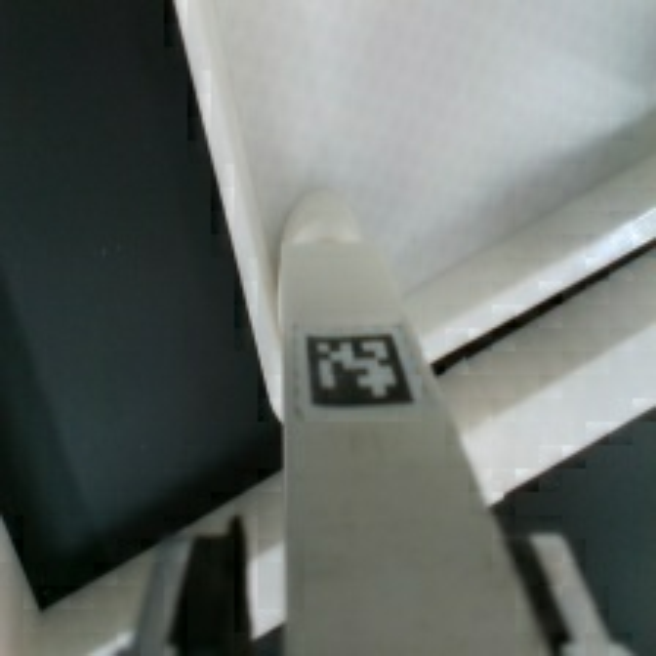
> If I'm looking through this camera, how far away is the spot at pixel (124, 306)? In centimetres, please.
~18.5 centimetres
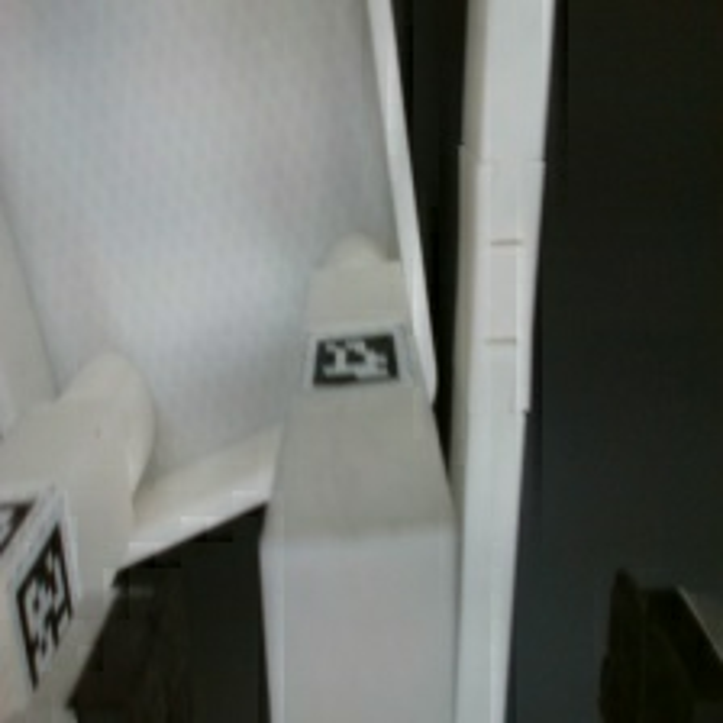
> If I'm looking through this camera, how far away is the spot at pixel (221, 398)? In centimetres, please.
~21.0 centimetres
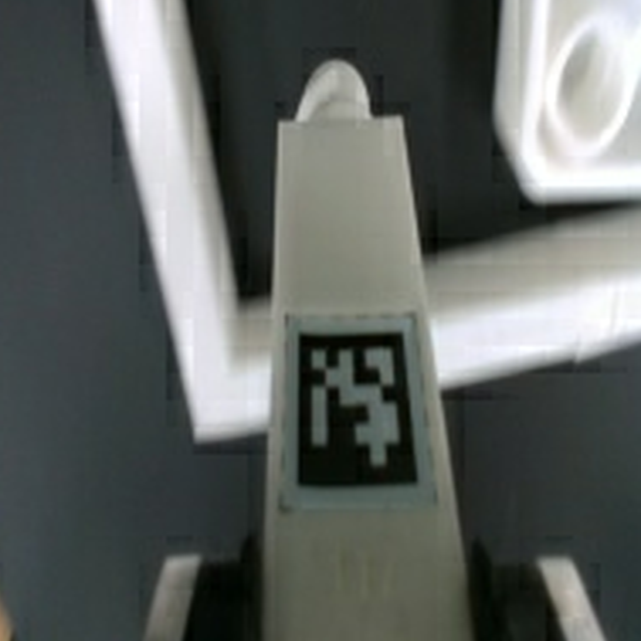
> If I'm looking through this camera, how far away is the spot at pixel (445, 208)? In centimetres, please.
~24.5 centimetres
